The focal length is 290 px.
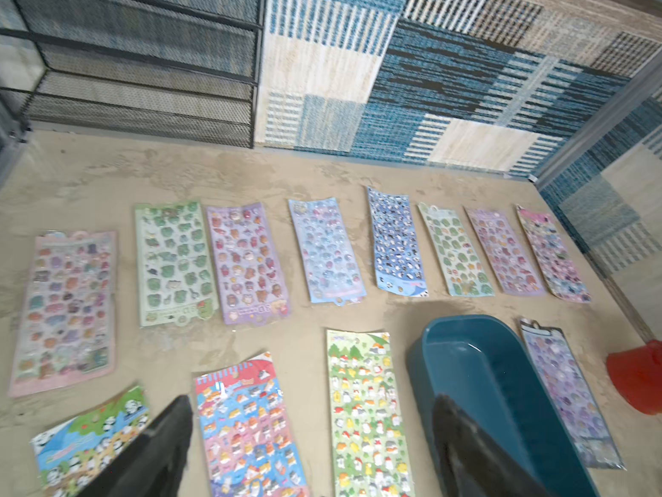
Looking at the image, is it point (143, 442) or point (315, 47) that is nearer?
point (143, 442)

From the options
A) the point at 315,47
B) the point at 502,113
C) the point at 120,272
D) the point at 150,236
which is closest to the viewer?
the point at 120,272

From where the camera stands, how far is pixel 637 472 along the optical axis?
440 mm

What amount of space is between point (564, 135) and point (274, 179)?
70.7 centimetres

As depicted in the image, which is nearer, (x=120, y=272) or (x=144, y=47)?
(x=120, y=272)

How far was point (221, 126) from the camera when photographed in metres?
0.551

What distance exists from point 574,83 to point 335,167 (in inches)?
20.40

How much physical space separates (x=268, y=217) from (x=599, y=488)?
59.1 centimetres

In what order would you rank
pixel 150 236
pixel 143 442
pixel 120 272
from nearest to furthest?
pixel 143 442 → pixel 120 272 → pixel 150 236

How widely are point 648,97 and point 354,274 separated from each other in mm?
747

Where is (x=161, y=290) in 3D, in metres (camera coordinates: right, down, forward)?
(-0.232, 0.053, 0.378)

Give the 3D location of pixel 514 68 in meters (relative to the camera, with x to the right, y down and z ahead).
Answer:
(0.355, -0.329, 0.576)

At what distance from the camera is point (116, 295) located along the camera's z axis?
0.358 meters

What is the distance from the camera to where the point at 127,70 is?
0.451 m

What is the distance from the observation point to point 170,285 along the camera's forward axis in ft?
1.264

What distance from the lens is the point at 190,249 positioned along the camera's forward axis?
421 millimetres

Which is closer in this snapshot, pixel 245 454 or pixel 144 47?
pixel 245 454

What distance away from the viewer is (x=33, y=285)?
33.6 cm

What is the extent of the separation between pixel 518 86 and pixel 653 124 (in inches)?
12.02

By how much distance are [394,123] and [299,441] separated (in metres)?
0.577

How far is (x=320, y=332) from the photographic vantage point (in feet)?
1.359

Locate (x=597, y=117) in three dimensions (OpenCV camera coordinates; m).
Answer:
(0.605, -0.280, 0.688)

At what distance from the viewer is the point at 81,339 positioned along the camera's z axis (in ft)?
1.063
